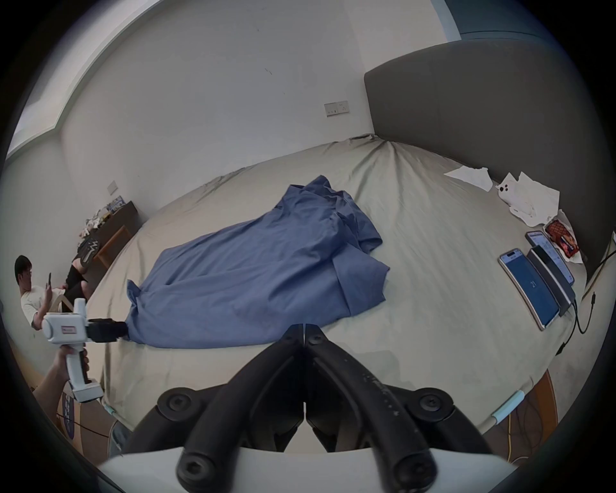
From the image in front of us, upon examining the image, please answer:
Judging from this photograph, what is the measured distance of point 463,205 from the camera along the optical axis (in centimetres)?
32.8

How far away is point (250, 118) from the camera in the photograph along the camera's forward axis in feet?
3.423

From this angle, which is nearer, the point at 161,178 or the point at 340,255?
the point at 340,255

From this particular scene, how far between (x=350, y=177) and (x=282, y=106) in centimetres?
92.7

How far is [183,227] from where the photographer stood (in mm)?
671

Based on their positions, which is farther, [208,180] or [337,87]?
[208,180]

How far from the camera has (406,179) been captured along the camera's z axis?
1.565 feet

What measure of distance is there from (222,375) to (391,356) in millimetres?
222

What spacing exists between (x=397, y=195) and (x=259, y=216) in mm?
390

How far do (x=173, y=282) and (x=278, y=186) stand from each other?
0.506 metres

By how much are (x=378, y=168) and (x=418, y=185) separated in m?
0.198

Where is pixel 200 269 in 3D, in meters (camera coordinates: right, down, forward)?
(-0.264, 0.056, 0.393)

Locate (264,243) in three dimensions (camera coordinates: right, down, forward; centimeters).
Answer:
(-9.9, -0.8, 40.4)

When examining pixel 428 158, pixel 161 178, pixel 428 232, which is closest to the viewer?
pixel 428 232

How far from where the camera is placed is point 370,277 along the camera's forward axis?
0.226 metres

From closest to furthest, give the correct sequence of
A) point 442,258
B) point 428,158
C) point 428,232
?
point 442,258 → point 428,232 → point 428,158

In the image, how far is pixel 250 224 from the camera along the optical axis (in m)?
0.480

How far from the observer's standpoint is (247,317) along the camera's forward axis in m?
0.261

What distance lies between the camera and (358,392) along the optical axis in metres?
0.048

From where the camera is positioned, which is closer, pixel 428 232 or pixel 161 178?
pixel 428 232

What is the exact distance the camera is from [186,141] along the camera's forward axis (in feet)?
3.407

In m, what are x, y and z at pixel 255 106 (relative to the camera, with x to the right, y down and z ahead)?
(-0.366, -0.984, 0.993)

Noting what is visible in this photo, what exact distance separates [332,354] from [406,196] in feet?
1.463
